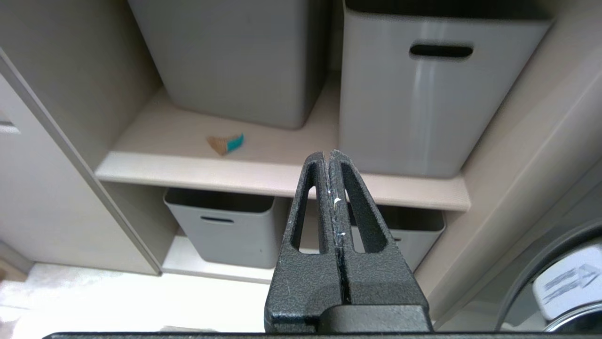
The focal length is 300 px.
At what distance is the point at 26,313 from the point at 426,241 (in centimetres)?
106.0

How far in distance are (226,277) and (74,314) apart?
0.414m

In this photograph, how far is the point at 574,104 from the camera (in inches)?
12.85

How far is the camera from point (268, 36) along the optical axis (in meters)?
0.517

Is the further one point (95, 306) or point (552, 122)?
point (95, 306)

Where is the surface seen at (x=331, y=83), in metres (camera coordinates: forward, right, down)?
(0.814, 0.083, -0.228)

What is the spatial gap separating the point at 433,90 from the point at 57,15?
59.7cm

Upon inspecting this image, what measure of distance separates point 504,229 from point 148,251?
80.9 centimetres

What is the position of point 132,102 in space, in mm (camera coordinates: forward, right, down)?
(693, -383, -150)

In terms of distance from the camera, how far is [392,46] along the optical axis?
15.12 inches

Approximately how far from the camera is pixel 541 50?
1.237ft

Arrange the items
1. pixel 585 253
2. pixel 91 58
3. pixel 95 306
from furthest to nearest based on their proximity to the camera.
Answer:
1. pixel 95 306
2. pixel 91 58
3. pixel 585 253

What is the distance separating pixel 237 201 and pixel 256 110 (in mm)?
281

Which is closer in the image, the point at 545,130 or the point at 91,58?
the point at 545,130

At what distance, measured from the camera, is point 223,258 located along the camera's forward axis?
2.822ft

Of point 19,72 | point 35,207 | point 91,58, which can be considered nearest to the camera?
point 19,72

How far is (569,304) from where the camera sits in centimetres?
30.8

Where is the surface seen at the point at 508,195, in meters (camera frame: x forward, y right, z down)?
(0.440, 0.305, 0.039)

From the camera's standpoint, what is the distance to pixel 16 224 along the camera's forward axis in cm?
74.3

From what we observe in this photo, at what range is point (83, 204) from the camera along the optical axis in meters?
0.642

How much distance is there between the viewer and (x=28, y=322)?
0.806 meters

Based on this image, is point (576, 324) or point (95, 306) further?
point (95, 306)

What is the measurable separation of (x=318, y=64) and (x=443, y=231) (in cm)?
45.4
